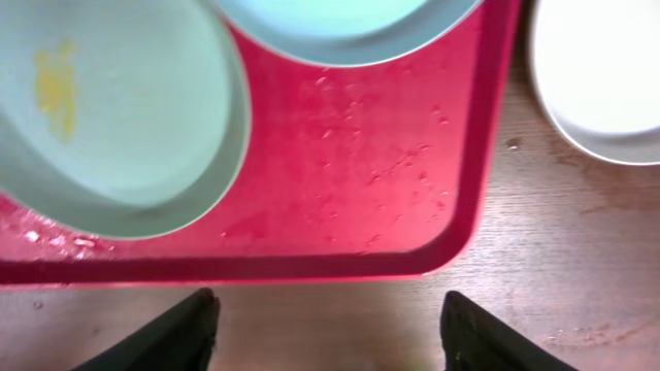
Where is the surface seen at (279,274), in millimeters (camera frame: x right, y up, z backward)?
(-37, -71, -264)

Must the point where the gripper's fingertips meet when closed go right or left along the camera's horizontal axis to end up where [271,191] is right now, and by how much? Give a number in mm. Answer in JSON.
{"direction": "left", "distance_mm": 40}

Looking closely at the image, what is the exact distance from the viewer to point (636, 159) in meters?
0.24

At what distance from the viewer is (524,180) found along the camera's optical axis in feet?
0.81

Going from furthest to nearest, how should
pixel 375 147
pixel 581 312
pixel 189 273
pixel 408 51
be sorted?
pixel 581 312
pixel 189 273
pixel 375 147
pixel 408 51

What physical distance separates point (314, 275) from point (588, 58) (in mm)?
241

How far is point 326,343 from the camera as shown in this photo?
0.999 ft

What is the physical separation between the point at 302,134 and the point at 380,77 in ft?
0.21

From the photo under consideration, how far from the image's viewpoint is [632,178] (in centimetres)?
24.8

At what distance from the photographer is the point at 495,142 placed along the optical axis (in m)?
0.24

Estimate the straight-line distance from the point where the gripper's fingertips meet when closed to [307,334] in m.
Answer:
0.23

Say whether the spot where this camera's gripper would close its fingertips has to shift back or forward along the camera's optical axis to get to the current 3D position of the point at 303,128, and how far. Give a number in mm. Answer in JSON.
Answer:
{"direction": "forward", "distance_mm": 135}

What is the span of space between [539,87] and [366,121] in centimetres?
11.2

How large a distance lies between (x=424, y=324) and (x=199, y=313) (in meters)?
0.26

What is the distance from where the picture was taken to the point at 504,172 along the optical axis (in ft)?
0.80

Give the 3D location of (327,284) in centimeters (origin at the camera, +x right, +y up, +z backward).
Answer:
(0.0, -8.4, -28.0)

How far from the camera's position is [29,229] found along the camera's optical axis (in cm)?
25.6

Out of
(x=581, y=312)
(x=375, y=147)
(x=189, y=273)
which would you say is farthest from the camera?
(x=581, y=312)

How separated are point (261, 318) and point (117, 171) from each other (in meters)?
0.17

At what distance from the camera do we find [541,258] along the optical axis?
0.27m

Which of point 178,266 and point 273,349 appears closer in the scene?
point 178,266

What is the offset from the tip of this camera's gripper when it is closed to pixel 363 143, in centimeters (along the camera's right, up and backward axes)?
(2.6, 6.3, -13.9)

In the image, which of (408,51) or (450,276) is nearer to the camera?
(408,51)

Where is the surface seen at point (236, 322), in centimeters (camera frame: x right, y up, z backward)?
(-8.0, -12.2, -29.4)

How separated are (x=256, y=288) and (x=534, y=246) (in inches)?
9.08

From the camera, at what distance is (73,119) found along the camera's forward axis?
0.22 m
